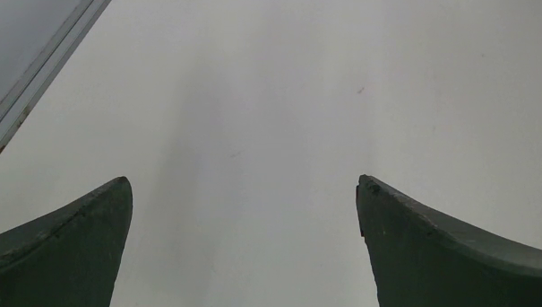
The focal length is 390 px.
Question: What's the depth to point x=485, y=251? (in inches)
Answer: It's roughly 3.1 in from the lens.

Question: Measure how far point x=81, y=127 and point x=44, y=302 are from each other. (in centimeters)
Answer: Straight line: 22.8 cm.

